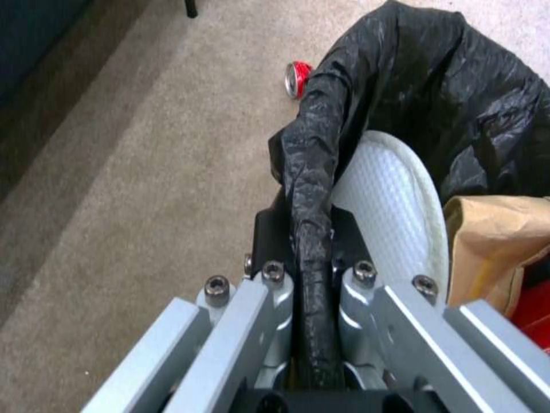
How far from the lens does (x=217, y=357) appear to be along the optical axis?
0.06m

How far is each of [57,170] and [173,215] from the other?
0.23 metres

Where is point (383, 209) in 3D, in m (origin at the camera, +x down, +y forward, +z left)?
(0.001, 0.150, -0.059)

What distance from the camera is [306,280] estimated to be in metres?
0.10

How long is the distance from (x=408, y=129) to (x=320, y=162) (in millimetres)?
91

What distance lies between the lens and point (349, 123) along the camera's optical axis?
14.3 cm

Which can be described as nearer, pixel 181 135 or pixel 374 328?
pixel 374 328

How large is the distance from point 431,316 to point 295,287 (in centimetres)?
4.3

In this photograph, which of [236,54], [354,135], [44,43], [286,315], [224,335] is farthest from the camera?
[236,54]

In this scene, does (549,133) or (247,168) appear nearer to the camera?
(549,133)

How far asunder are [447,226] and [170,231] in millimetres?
421

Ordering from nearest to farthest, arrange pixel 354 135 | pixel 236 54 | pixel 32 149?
pixel 354 135 < pixel 32 149 < pixel 236 54

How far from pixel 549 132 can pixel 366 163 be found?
0.358 ft

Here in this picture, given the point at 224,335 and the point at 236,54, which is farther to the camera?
the point at 236,54

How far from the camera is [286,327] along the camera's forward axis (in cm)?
9.1

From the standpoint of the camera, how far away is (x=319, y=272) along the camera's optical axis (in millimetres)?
97

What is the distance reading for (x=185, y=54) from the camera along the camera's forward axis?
2.083 feet

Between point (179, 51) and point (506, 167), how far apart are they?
63.8 cm

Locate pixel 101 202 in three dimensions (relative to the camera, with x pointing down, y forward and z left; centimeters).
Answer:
(-0.5, 48.8, 30.2)

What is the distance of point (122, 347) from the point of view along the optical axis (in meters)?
0.40

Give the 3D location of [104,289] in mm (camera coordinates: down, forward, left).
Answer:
(97, 432, 262)

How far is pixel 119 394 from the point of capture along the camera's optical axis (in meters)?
0.06

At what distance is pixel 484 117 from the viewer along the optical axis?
0.17m
